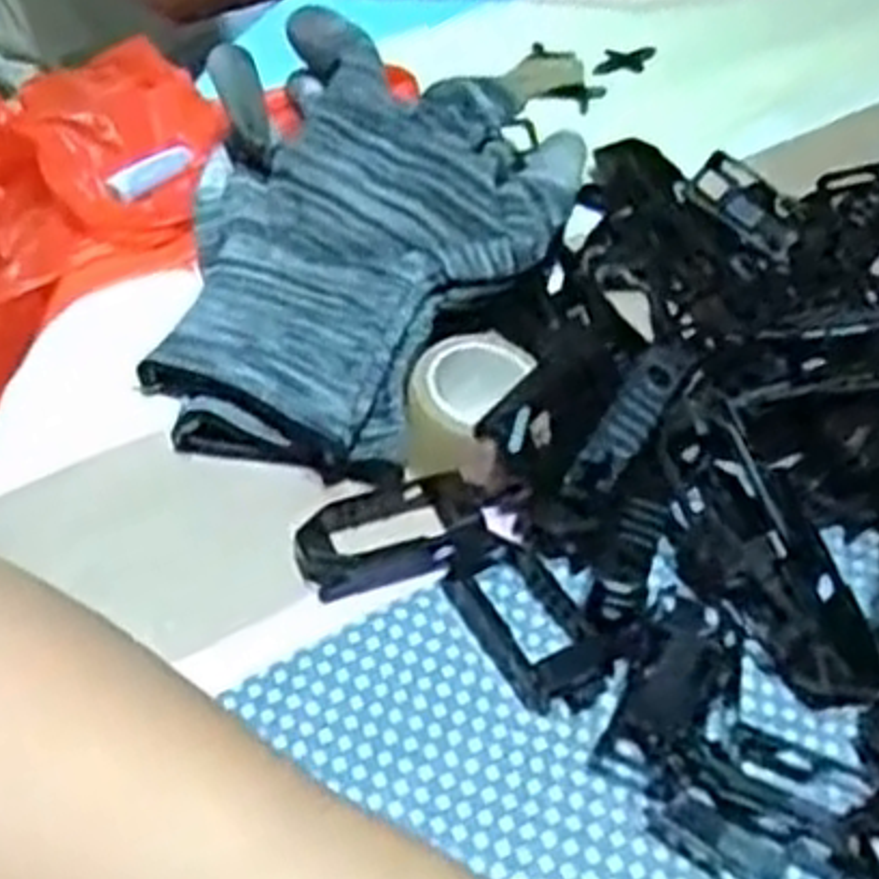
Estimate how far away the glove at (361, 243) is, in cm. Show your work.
Edges: (326, 7), (223, 457)
Actual size ≈ 13.4 cm
Apparent size = √((326 − 223)² + (457 − 7)²) = 462 px
Focal length ≈ 1370 px
Depth = focal length × actual size ÷ apparent size = 1370 × 13.4 ÷ 462 = 39.7 cm
